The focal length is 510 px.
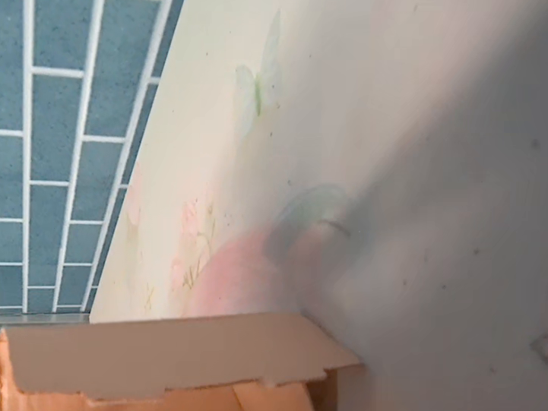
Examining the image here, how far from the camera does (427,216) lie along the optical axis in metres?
0.14

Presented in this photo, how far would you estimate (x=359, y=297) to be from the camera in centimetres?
15.6

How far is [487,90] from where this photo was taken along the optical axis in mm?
128

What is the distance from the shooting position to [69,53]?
0.34m

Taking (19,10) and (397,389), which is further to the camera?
(19,10)

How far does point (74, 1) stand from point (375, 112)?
0.23m

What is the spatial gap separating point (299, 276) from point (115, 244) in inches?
13.78

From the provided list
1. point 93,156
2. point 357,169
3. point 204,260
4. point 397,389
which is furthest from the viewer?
point 93,156

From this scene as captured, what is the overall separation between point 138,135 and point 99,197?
0.301 ft

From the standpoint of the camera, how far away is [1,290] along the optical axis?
59.5cm

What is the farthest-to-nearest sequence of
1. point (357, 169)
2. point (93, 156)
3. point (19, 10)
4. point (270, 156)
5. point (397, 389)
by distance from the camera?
point (93, 156), point (19, 10), point (270, 156), point (357, 169), point (397, 389)

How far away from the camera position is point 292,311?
18.8cm

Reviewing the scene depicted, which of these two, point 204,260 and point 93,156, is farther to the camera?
point 93,156

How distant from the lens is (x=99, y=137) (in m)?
0.42

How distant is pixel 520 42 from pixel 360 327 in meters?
0.07

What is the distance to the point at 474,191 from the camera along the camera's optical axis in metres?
0.13

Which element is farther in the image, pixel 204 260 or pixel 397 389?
pixel 204 260

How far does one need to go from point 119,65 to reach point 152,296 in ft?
0.50

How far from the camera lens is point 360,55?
168 mm

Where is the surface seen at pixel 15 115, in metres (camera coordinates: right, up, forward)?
(-0.194, 0.065, 0.374)

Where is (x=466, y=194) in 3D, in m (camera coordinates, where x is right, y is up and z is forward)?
(0.039, 0.001, 0.129)

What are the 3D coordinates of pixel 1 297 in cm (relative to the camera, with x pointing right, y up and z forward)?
(-35.7, -10.9, 61.1)
